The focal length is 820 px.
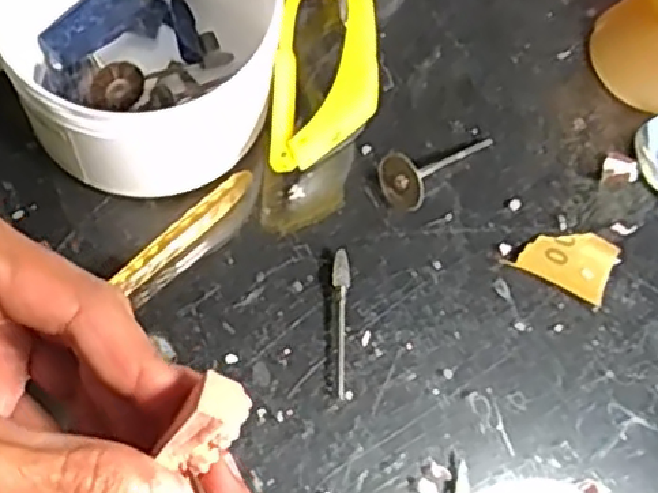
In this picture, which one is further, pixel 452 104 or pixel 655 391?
pixel 452 104

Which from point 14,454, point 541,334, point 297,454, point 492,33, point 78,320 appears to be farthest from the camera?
point 492,33

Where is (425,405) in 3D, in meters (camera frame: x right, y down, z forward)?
(0.033, 0.055, 0.285)

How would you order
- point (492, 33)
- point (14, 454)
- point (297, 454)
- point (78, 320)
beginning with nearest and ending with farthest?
point (14, 454)
point (78, 320)
point (297, 454)
point (492, 33)

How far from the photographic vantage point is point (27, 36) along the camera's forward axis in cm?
28.9

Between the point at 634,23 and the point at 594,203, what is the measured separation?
69 mm

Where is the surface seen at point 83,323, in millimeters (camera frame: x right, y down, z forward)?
(-62, 19, 202)

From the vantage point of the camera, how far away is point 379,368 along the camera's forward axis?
28.6 cm

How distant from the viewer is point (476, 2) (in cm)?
34.7

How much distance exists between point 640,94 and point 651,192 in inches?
1.54

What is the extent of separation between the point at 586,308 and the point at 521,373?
0.117 ft

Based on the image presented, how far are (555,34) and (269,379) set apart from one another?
0.597ft

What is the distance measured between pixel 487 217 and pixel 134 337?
0.157m

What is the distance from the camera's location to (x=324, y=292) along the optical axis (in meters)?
0.294

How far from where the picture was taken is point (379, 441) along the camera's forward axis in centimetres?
27.8

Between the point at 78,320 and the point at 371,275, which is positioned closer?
the point at 78,320

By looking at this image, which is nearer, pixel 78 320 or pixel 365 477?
pixel 78 320

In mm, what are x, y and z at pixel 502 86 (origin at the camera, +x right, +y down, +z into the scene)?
(67, -62, 334)

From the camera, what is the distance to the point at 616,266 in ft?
1.021

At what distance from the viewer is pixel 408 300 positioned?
0.298 metres

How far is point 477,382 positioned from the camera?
0.952 feet

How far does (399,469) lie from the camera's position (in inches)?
10.84

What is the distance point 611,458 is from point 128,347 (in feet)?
0.571
